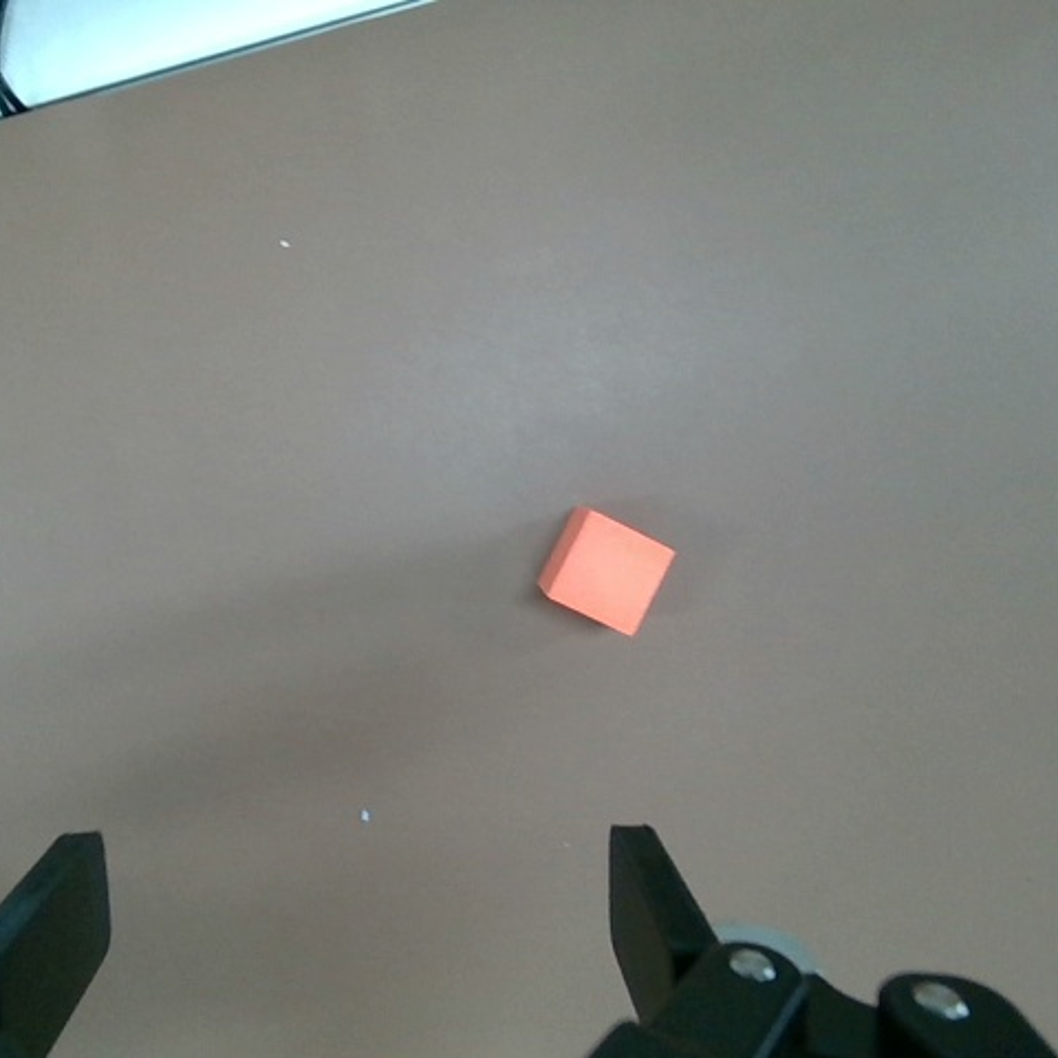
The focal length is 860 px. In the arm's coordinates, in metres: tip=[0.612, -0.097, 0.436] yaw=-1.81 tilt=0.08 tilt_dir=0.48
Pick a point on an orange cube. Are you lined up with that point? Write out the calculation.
Orange cube: pixel (602, 571)
Going straight down, the gripper lands at: (429, 584)
Error right in the image ≈ 0.111 m
Error up in the image ≈ 0.014 m
Image right, in the arm's axes = (cos(yaw), sin(yaw)) = (cos(-1.81), sin(-1.81)) = (-0.237, -0.972)
Image up, in the arm's axes = (-sin(yaw), cos(yaw)) = (0.972, -0.237)
Move = error right · image right + error up · image up = 0.111 · (-0.237, -0.972) + 0.014 · (0.972, -0.237) = (-0.013, -0.111) m
New position = tip + move = (0.612, -0.097) + (-0.013, -0.111) = (0.599, -0.208) m
Distance to move = √((-0.013)² + (-0.111)²) = 0.112 m
Lined up (within 0.02 m)? 0.112 ≥ 0.02, so no
